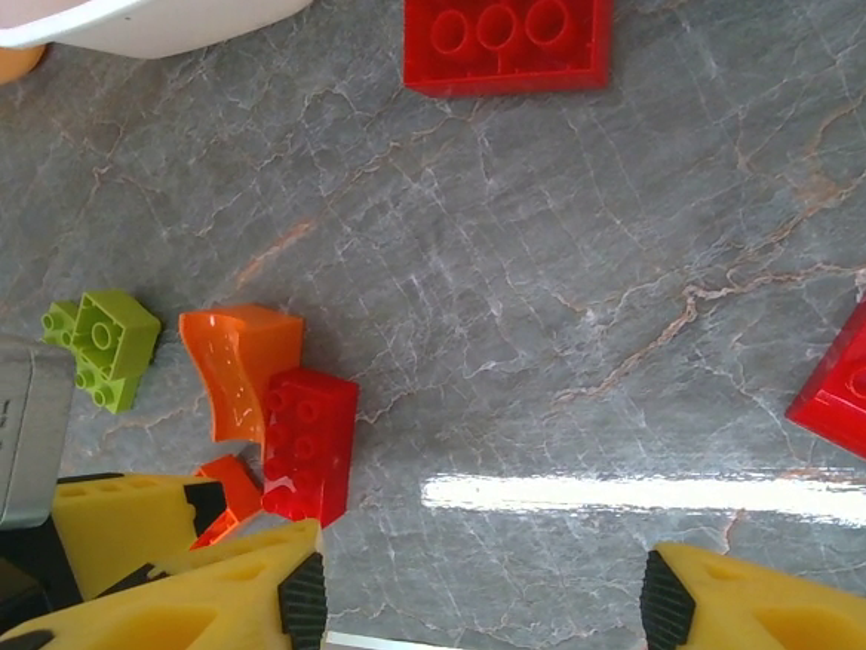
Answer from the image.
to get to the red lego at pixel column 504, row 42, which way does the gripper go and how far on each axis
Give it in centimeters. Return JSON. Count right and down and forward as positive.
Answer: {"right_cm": 0.7, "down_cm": -8.0, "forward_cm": 13.1}
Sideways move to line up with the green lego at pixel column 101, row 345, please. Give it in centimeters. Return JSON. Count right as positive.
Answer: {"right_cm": -18.4}
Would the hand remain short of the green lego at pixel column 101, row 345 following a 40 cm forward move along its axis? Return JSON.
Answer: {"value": false}
